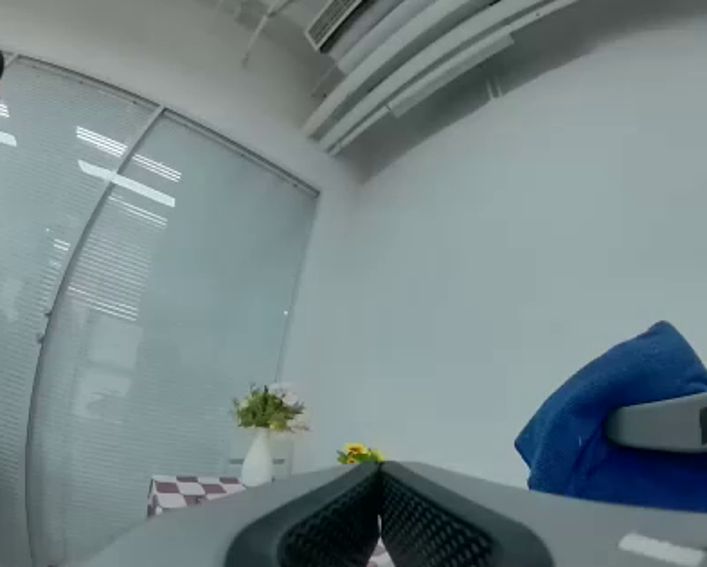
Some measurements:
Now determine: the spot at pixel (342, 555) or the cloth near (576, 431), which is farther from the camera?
cloth near (576, 431)

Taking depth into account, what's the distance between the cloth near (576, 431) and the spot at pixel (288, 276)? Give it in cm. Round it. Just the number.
151

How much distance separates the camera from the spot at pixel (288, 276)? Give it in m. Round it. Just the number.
1.53

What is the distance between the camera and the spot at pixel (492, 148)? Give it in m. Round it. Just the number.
1.16

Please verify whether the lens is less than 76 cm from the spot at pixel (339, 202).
No

